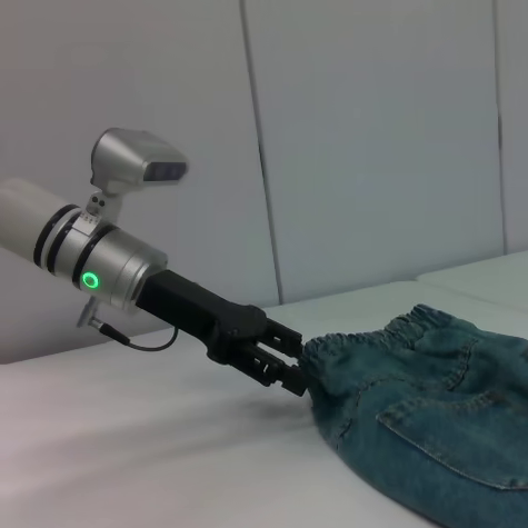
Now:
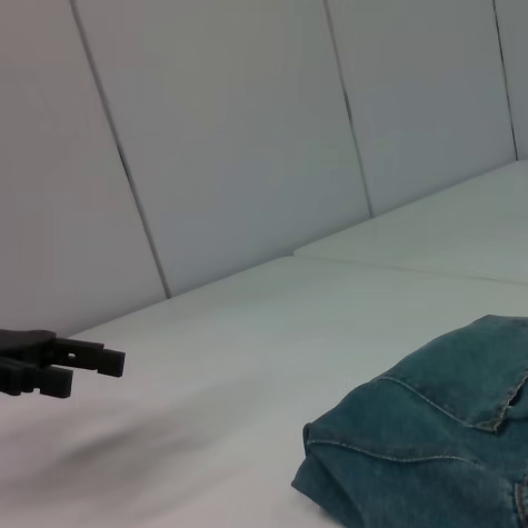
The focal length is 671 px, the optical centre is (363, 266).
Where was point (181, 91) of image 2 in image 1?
[330, 96]
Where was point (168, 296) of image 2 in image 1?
[281, 302]
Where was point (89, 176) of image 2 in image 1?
[226, 169]
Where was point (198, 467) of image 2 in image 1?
[284, 503]
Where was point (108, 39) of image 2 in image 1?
[267, 34]
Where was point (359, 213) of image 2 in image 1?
[491, 249]
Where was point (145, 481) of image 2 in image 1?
[223, 506]
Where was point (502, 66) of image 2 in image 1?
out of view
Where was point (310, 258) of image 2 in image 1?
[433, 287]
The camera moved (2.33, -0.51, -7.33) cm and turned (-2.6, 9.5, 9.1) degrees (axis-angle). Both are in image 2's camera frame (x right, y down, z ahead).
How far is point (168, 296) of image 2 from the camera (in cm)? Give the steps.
Match in image 1: (281, 302)
Lens distortion: small
Corrected for the turn = (281, 302) rotated by (2.6, -9.5, -9.1) degrees = (170, 294)
Disparity in x = 170 - 168 = 2 px, too small to triangulate
Depth ≈ 104.9 cm
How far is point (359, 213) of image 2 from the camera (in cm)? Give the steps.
Match in image 1: (491, 249)
Lens distortion: small
Corrected for the turn = (491, 249) rotated by (2.6, -9.5, -9.1) degrees = (372, 208)
Disparity in x = 372 - 359 = 13 px
Pixels from centre = 372 - 363 = 9 px
Depth = (focal length · move right - pixels from centre · move ahead) / disparity = (671 · 2.33 - 9 · (-7.33)) / 13 = (1563.43 - (-65.97)) / 13 = 1629.4 / 13 = 125.3 cm
